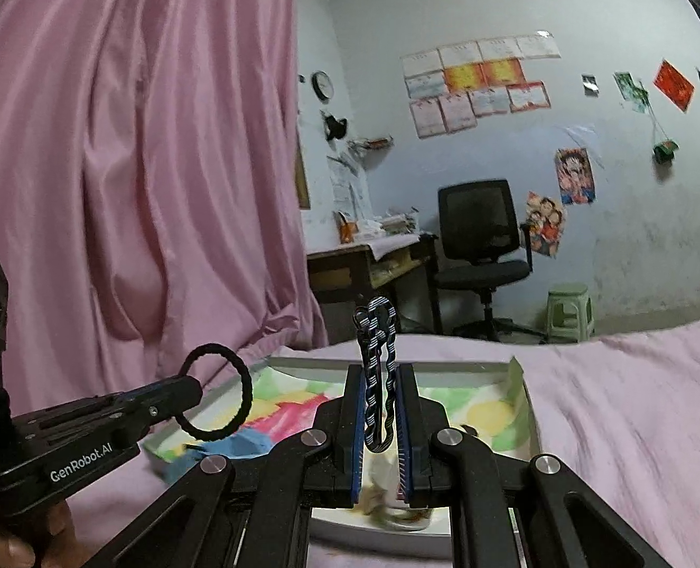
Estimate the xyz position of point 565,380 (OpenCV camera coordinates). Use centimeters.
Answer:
(26.6, 12.0, 32.6)

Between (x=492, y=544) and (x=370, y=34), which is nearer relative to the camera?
(x=492, y=544)

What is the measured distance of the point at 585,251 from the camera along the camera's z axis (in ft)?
5.37

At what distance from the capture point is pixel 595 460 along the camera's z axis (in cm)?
18.1

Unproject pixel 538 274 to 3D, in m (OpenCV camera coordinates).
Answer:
(1.180, -0.064, 1.803)

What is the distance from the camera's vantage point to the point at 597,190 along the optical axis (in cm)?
153.4

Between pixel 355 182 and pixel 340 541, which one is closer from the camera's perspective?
pixel 340 541

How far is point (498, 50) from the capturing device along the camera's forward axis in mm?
1620

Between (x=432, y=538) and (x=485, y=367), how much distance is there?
0.25 meters

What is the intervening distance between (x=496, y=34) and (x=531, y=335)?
2.09 metres

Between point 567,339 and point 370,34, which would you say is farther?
point 370,34

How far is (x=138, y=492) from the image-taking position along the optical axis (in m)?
0.21

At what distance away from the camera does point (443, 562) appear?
0.459ft

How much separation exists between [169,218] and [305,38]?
1.67 metres

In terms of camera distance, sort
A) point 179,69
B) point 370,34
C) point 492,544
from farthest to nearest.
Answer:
1. point 370,34
2. point 179,69
3. point 492,544

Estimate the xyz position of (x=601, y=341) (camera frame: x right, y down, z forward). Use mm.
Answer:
(424, 97, 423)

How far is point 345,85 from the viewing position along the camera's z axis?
2064 millimetres

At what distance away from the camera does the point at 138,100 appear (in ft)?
1.66

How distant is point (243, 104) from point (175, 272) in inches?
27.27

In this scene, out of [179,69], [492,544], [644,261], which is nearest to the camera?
[492,544]

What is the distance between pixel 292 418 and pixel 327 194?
58.37 inches

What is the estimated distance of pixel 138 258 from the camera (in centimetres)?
53.8

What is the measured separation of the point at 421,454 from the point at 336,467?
21mm
